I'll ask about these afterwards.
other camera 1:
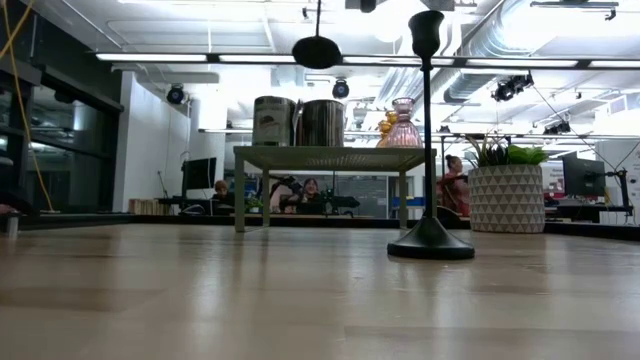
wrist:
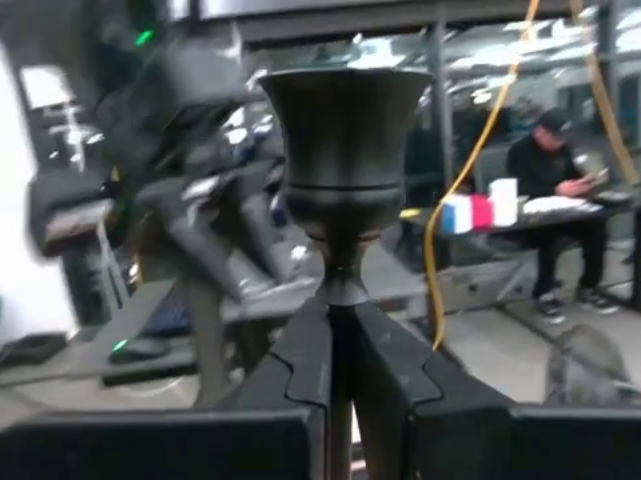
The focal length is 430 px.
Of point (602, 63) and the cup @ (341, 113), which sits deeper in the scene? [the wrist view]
Point (602, 63)
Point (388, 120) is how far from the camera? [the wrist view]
0.088 m
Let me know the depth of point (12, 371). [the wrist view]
3.000 m
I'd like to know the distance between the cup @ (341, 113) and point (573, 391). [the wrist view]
1.668 m
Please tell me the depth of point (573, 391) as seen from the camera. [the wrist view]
1.440 m
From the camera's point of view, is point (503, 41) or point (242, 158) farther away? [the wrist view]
Point (503, 41)
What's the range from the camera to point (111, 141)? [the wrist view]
0.264 m
